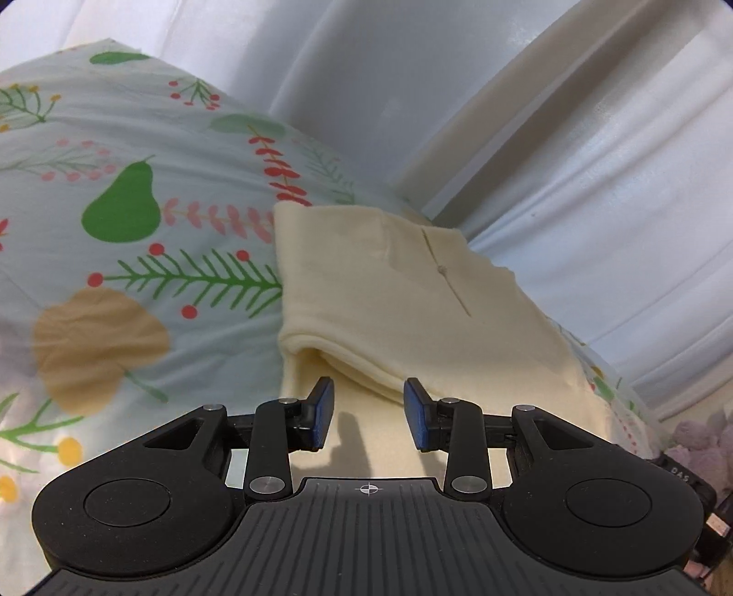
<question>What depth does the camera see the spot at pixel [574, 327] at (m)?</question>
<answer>0.54</answer>
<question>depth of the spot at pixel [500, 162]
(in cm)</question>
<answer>38</answer>
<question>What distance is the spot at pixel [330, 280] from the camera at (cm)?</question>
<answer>24</answer>
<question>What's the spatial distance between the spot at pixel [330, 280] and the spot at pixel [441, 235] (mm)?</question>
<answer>171</answer>
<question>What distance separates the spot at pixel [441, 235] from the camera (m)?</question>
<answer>0.36</answer>
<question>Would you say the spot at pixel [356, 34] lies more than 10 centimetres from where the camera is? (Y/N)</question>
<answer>Y</answer>
